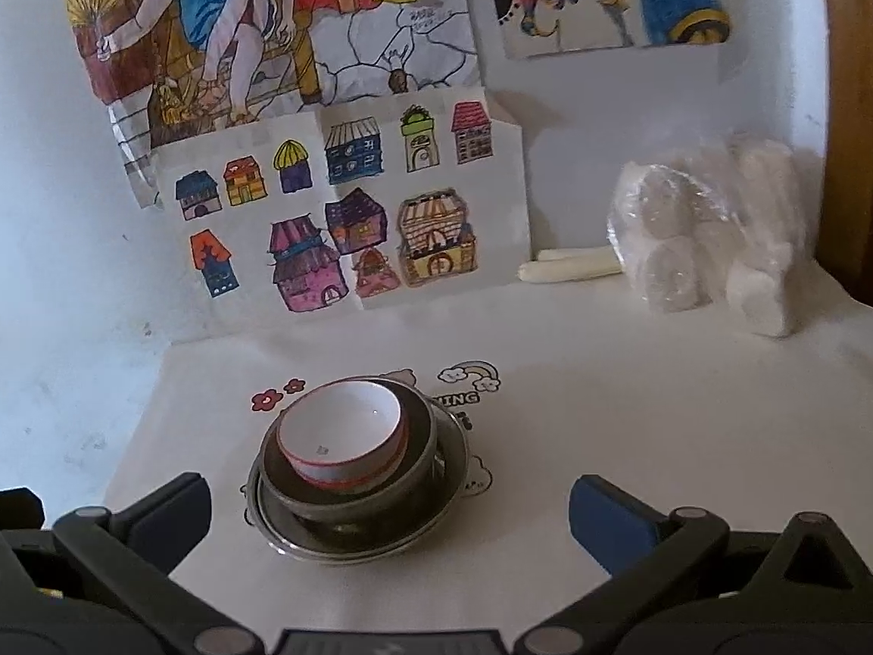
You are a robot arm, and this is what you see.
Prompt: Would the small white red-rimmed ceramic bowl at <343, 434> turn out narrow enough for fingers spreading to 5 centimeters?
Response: No

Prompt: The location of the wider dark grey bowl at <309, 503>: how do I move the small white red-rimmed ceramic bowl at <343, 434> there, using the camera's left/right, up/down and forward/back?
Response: Left by 2.0 centimeters, down by 4.1 centimeters and back by 3.2 centimeters

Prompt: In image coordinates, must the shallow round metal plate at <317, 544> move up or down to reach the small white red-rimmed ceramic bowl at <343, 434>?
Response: Up

